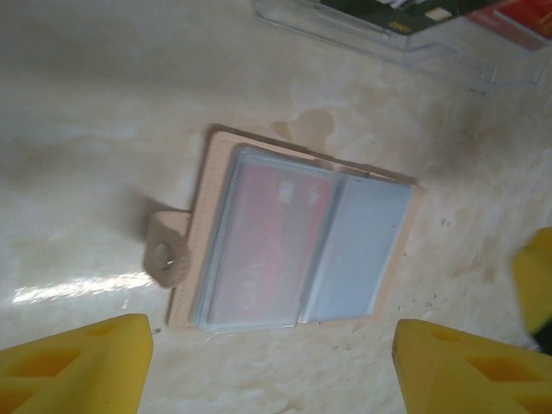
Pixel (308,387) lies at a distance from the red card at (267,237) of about 5.4 inches.
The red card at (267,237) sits 7.0 inches from the camera.
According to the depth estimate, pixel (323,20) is 6.6 inches from the camera.
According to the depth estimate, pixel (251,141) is 6.5 inches from the camera.
